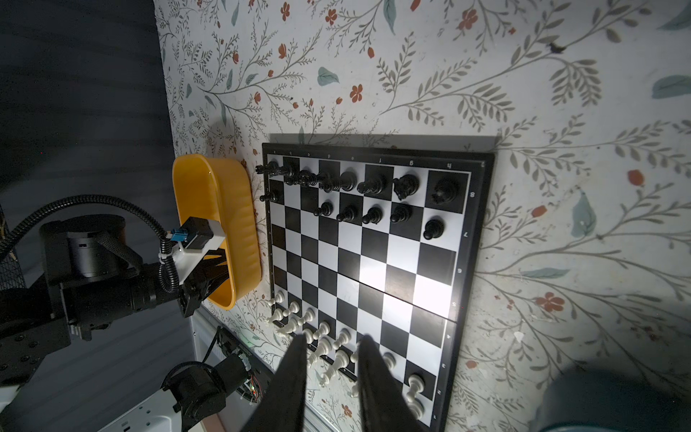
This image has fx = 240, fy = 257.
[request] Estimate how much forward motion is left before the fingertips draw even with the board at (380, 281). Answer in inches. Round it. Digits only.
[reply] 6
[request] Left or right of the gripper: the board?
[reply] right
